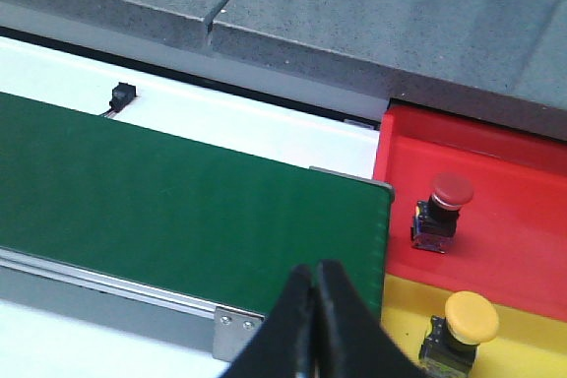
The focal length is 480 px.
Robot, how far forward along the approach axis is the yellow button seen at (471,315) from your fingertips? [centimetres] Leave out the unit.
18.4
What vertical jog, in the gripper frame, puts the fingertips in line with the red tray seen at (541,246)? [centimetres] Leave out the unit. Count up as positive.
-17.8
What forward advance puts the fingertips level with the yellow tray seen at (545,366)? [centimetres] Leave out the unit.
22.1
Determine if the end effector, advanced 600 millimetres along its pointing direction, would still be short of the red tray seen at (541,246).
no
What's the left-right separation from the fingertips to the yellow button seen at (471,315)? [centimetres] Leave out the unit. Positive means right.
+10.6
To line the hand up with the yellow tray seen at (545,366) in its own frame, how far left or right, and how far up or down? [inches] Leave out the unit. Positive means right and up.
[+7.3, -8.7]
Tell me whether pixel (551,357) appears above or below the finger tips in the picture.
below
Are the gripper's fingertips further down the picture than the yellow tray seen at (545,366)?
no
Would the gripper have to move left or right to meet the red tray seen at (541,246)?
right
